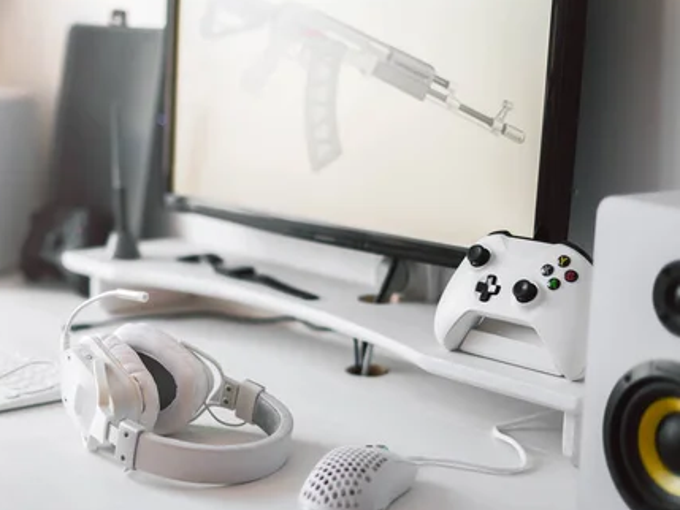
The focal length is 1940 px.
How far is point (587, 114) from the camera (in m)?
1.705
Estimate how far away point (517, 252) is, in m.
1.598
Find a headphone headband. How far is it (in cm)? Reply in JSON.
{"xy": [214, 455], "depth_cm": 151.6}
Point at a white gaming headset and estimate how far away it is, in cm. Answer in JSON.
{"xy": [165, 403], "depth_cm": 159.8}
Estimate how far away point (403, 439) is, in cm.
163.1
